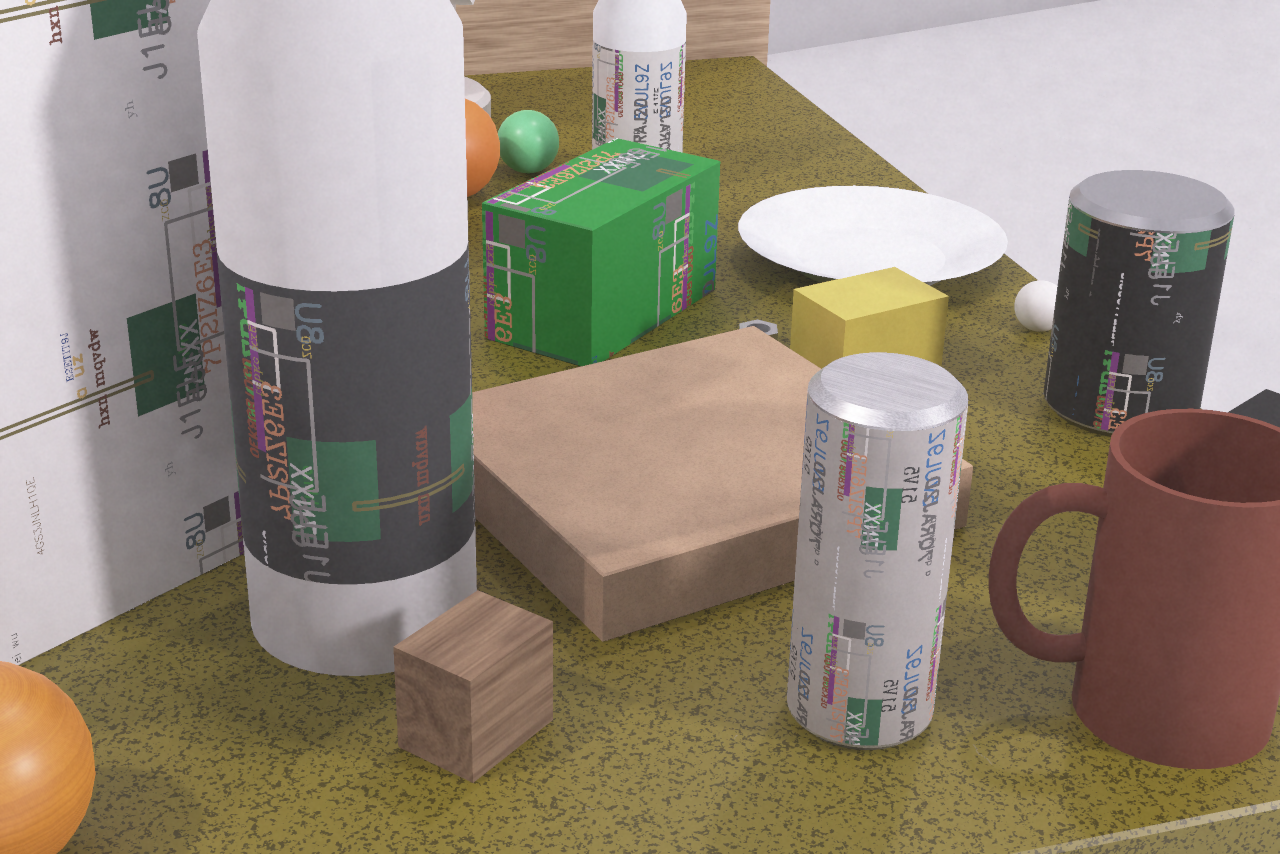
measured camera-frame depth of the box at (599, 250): 90.6 centimetres
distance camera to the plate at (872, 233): 109.4 centimetres
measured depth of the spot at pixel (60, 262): 65.1 centimetres
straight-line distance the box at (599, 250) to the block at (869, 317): 13.6 centimetres
